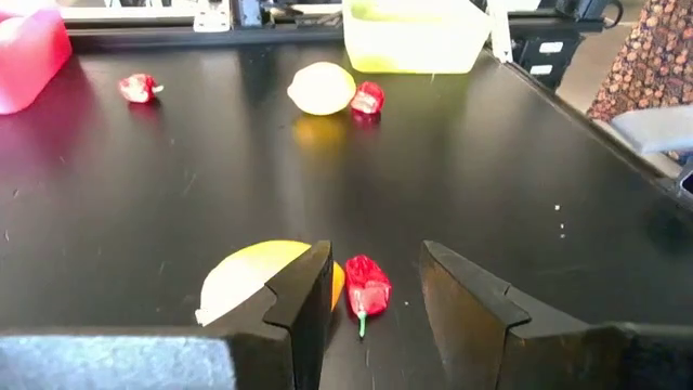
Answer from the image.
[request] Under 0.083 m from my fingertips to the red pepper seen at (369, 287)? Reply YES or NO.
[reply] NO
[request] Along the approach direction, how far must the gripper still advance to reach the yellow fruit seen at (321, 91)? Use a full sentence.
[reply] Moving straight along its axis, the tool tip reaches the level of the yellow fruit seen at (321, 91) after 283 mm.
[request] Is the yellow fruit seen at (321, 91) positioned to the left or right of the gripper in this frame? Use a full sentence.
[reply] Aligning the TCP with the yellow fruit seen at (321, 91) requires a shift to the left.
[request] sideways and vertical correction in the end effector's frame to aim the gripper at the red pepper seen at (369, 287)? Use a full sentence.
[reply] It's 2 mm right and 67 mm down in the gripper's frame.
